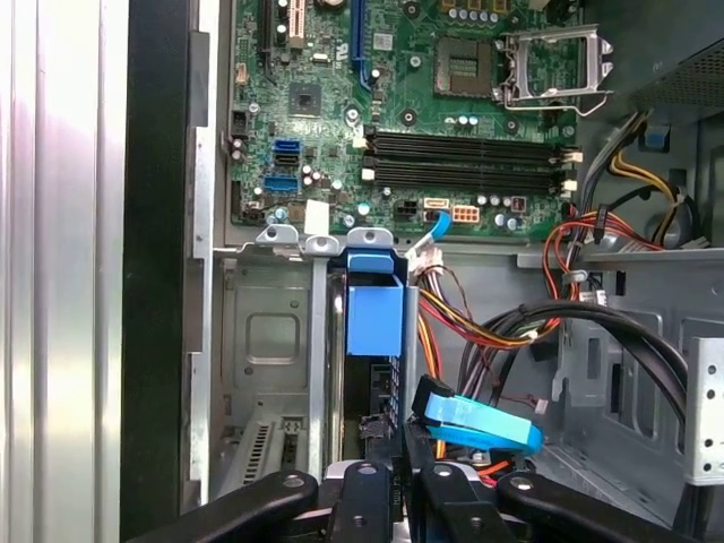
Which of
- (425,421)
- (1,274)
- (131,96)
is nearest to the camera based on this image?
(131,96)

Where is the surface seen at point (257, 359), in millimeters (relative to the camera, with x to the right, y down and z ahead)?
(-76, 60, 324)

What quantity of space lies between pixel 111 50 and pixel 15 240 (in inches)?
5.86

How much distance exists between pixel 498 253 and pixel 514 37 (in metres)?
0.16

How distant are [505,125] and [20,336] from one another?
377 millimetres

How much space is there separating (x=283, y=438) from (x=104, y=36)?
301 millimetres

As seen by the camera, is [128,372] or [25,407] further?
[25,407]

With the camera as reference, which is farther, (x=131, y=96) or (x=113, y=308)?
(x=113, y=308)

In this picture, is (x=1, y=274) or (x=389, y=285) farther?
(x=1, y=274)

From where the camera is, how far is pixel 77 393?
1.034 feet

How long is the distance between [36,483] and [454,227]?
348 mm

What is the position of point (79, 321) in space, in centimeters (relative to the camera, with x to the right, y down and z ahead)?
(-20.0, 3.2, 31.5)

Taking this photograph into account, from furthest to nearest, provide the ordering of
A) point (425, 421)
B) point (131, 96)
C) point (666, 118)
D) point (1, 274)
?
point (666, 118)
point (1, 274)
point (425, 421)
point (131, 96)

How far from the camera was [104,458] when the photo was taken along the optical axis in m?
0.32

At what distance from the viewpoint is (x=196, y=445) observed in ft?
0.51

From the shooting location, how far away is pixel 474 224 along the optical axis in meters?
0.32

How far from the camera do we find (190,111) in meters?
0.15

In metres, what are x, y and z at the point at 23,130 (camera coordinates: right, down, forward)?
(-0.235, -0.102, 0.307)

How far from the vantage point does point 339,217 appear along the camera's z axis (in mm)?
313

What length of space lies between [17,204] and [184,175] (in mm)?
243

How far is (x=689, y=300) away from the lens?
228 mm

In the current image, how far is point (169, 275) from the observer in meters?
0.15

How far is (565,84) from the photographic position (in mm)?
327
